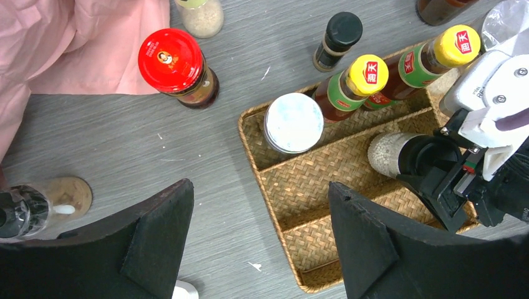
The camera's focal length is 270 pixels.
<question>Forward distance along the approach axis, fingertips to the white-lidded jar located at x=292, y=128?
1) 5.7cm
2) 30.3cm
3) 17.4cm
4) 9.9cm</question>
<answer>4</answer>
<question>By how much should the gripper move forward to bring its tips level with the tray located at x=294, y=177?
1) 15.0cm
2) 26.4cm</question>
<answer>1</answer>
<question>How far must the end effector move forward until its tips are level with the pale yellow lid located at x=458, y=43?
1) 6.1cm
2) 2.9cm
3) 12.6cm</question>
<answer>3</answer>
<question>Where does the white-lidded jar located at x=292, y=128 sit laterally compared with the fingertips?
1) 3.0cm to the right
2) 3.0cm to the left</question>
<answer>1</answer>
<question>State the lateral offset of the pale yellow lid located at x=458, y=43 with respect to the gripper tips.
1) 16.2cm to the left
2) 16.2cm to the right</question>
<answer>2</answer>
